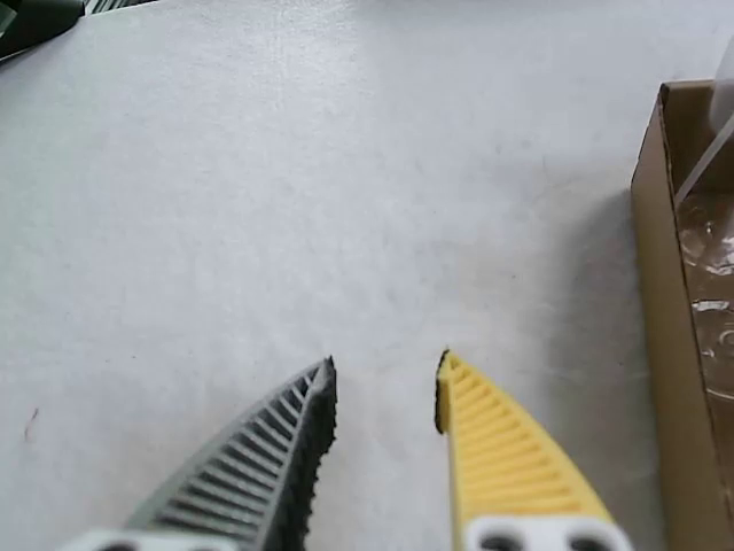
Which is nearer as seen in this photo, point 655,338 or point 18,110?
point 655,338

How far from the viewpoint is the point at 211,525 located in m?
0.082

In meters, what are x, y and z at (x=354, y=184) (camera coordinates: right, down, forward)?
(-0.007, -0.047, 0.262)

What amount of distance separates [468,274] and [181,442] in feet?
0.437

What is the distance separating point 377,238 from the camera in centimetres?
24.0

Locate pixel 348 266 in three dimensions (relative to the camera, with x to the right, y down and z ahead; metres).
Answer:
(-0.009, -0.004, 0.234)

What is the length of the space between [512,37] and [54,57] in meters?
0.331

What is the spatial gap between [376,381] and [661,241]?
11.3cm

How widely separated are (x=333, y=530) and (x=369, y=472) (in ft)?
0.073

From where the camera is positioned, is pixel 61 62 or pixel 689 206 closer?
pixel 689 206

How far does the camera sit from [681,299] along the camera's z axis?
0.153m

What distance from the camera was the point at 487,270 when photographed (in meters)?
0.221

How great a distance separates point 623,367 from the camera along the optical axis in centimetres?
18.8

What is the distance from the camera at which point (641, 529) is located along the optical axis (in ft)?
0.523

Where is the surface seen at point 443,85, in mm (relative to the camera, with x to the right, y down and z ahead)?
(42, -108, 293)

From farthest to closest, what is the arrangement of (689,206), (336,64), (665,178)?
(336,64), (689,206), (665,178)

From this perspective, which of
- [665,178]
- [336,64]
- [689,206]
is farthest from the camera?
[336,64]

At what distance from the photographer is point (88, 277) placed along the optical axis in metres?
0.257

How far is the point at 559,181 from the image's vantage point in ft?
0.791

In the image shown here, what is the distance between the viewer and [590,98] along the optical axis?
0.268 meters

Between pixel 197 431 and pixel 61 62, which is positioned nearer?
pixel 197 431

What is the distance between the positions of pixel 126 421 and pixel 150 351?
3.1 centimetres

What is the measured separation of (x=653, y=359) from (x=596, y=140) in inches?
4.62
